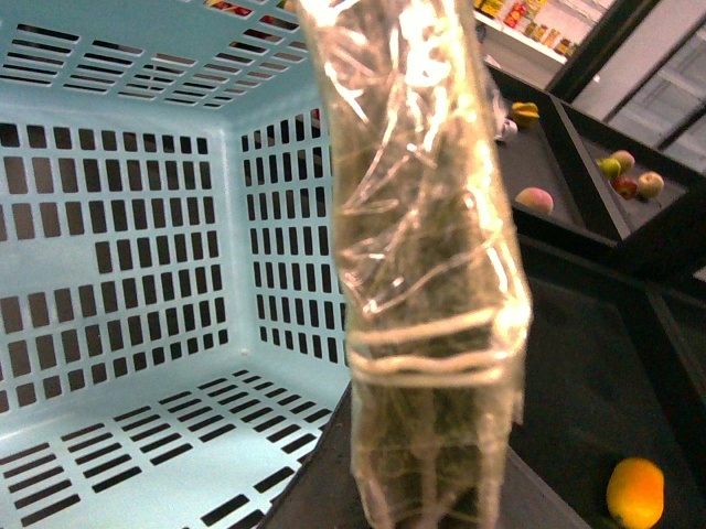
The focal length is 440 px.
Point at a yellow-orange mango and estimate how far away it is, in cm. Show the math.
Pixel: (637, 492)
Edges: (606, 492), (664, 492)
Apparent span = 664 - 606 = 58 px
Actual span ≈ 7.6 cm
Distance = focal length * actual span / apparent span = 440 * 7.6 / 58 = 57.7 cm
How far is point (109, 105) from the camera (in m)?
0.269
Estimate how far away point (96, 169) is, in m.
0.286
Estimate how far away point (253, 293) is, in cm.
35.3
